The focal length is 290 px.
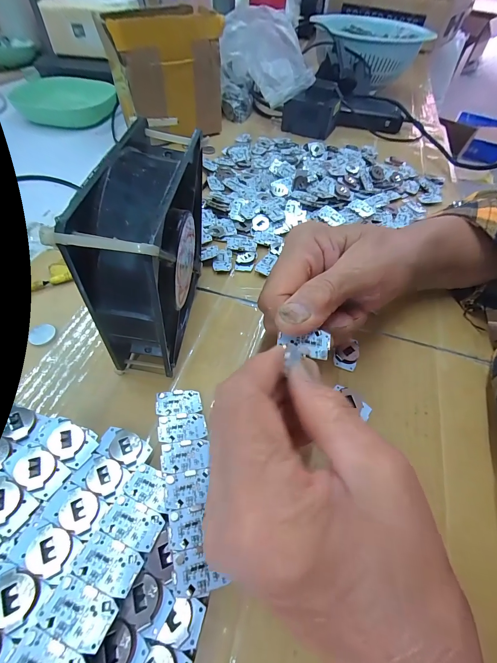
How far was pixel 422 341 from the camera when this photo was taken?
0.796ft

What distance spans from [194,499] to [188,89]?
0.485 metres

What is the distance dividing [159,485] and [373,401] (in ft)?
0.497

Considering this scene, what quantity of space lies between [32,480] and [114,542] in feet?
0.172

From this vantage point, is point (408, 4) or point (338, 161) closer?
point (338, 161)

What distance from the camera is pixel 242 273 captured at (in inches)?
10.95

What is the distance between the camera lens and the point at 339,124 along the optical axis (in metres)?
0.511

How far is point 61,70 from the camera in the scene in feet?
1.622

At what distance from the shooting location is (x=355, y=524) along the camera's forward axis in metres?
0.086

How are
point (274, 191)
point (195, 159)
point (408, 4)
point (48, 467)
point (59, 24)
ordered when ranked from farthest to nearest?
point (408, 4) > point (59, 24) > point (274, 191) > point (195, 159) > point (48, 467)

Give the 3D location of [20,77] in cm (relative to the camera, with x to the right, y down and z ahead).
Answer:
(-43.6, -48.3, 56.8)

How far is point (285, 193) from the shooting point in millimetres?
342

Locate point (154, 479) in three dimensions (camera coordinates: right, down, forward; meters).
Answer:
(-0.053, 0.084, 0.160)

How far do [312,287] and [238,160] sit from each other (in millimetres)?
318

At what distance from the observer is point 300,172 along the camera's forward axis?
349mm

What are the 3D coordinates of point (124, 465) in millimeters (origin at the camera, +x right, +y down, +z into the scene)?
(-71, 77, 162)

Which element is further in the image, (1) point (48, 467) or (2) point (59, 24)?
(2) point (59, 24)

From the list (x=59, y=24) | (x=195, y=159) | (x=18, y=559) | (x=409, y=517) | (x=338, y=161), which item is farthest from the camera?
(x=59, y=24)

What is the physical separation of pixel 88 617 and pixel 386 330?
0.255 m

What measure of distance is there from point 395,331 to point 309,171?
0.746ft

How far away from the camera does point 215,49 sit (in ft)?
1.241

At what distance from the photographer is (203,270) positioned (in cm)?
27.9
